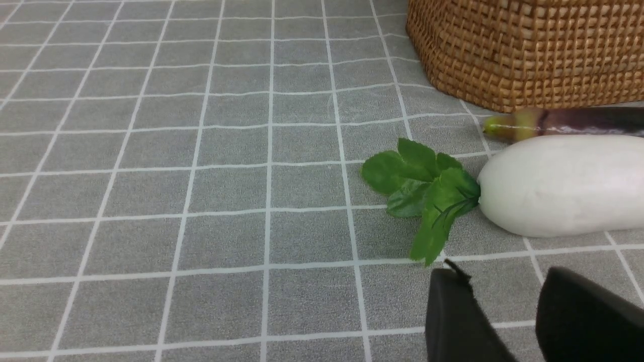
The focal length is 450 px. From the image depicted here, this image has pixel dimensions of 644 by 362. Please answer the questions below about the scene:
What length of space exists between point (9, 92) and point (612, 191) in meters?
0.412

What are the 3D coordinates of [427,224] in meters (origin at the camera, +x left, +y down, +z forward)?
(-0.054, 0.020, 0.238)

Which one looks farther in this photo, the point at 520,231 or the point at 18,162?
the point at 18,162

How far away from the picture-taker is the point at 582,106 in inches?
13.74

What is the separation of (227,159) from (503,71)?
0.660ft

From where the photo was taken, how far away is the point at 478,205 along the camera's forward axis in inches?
10.92

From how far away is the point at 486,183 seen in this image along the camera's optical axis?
25.8 centimetres

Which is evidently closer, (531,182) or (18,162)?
(531,182)

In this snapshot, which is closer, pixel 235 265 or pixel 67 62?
pixel 235 265

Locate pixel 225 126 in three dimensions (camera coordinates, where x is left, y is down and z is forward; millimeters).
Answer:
(72, -43, 327)

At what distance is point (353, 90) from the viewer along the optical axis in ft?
1.180

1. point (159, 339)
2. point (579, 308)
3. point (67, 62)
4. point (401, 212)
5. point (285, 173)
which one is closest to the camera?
point (579, 308)

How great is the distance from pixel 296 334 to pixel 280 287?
2.8 centimetres

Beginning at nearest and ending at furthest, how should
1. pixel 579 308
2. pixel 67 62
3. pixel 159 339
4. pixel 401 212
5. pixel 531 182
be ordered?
pixel 579 308, pixel 159 339, pixel 531 182, pixel 401 212, pixel 67 62

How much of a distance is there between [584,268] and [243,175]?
20.7 cm

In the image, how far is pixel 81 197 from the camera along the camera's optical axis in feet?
0.915

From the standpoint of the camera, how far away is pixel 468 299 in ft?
0.314

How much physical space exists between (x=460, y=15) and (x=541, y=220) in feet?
0.521

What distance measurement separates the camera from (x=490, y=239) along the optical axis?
26.3cm

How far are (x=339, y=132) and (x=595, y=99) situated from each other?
19.7 cm

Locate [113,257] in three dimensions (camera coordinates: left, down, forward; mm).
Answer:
(116, 39, 250)

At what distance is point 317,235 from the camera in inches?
10.36

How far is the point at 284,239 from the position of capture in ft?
0.856
